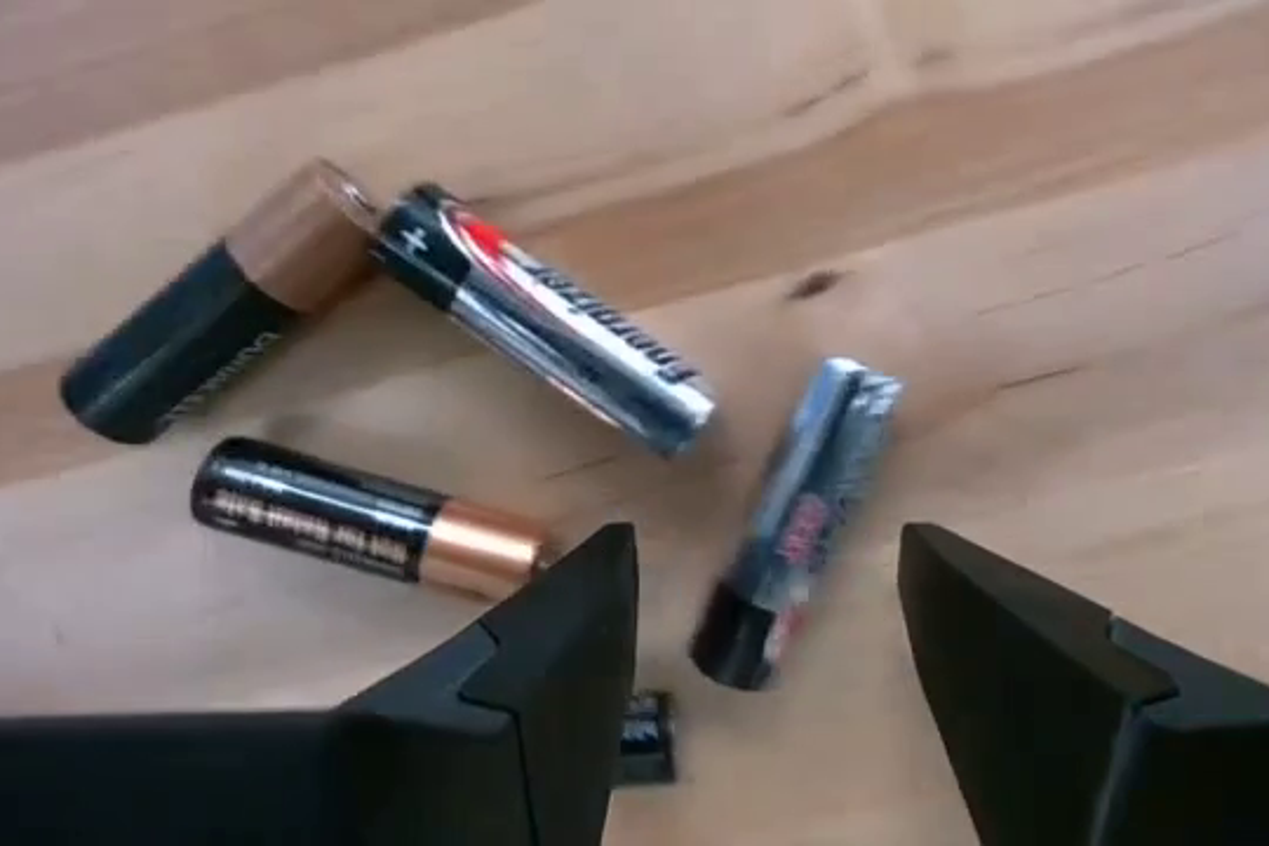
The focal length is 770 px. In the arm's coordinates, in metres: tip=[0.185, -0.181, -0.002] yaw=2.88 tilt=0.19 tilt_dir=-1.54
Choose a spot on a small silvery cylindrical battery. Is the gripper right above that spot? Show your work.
Small silvery cylindrical battery: pixel (795, 518)
Going straight down, the gripper lands at: (773, 538)
Offset right in the picture ~ 0.003 m
Offset up in the picture ~ 0.003 m
Picture right, in the arm's axes = (cos(yaw), sin(yaw)) = (cos(2.88), sin(2.88)) = (-0.966, 0.259)
Picture up, in the arm's axes = (-sin(yaw), cos(yaw)) = (-0.259, -0.966)
Move = offset right * picture right + offset up * picture up = 0.003 * (-0.966, 0.259) + 0.003 * (-0.259, -0.966) = (-0.004, -0.002) m
New position = tip + move = (0.185, -0.181) + (-0.004, -0.002) = (0.181, -0.183) m
Distance to move = sqrt((-0.004)**2 + (-0.002)**2) = 0.004 m
Lined up (within 0.02 m)? 0.004 < 0.02, so yes
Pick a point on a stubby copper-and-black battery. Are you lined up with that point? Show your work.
Stubby copper-and-black battery: pixel (222, 299)
Going straight down, the gripper lands at: (773, 538)
Offset right in the picture ~ -0.077 m
Offset up in the picture ~ 0.036 m
Picture right, in the arm's axes = (cos(yaw), sin(yaw)) = (cos(2.88), sin(2.88)) = (-0.966, 0.259)
Picture up, in the arm's axes = (-sin(yaw), cos(yaw)) = (-0.259, -0.966)
Move = offset right * picture right + offset up * picture up = -0.077 * (-0.966, 0.259) + 0.036 * (-0.259, -0.966) = (0.065, -0.055) m
New position = tip + move = (0.185, -0.181) + (0.065, -0.055) = (0.250, -0.236) m
Distance to move = sqrt(0.065**2 + (-0.055)**2) = 0.085 m
Lined up (within 0.02 m)? 0.085 >= 0.02, so no
